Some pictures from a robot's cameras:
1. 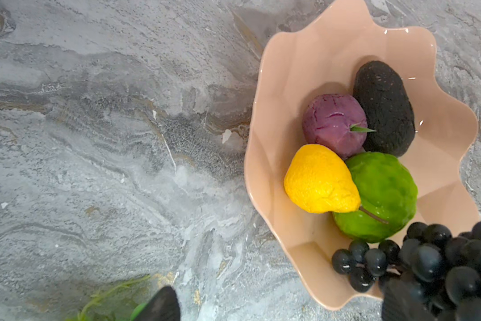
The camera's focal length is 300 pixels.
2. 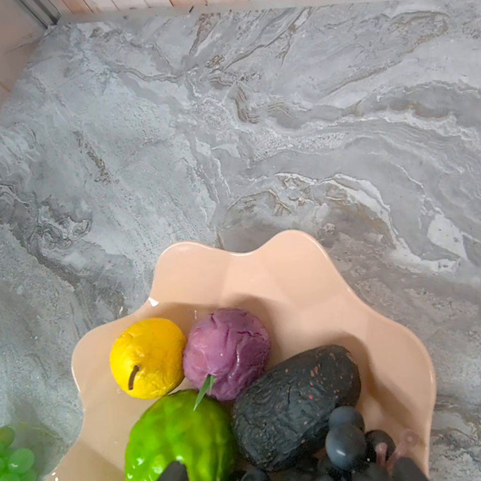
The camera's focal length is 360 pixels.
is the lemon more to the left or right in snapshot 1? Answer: Right.
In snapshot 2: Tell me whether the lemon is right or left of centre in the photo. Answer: Left.
